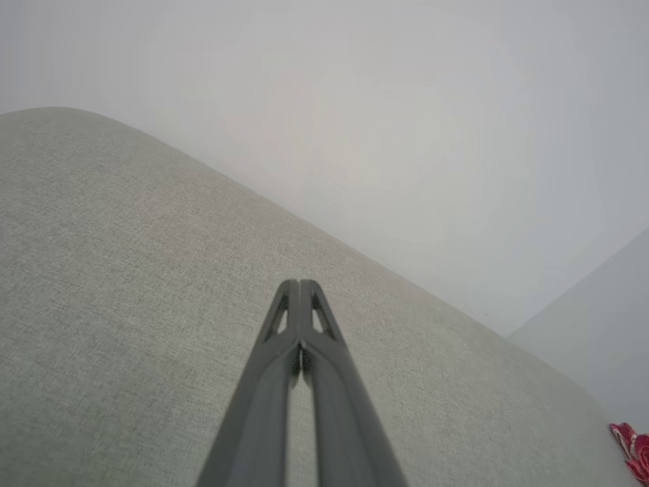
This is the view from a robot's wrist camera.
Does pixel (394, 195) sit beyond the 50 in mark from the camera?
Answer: no
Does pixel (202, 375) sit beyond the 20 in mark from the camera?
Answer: no
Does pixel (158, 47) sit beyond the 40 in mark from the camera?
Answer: no
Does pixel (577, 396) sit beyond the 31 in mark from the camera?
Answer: no
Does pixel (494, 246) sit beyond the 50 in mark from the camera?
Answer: no
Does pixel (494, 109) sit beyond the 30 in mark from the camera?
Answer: no
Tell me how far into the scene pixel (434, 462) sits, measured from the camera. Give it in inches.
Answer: 9.8 in
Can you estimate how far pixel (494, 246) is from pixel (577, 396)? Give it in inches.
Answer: 11.7 in
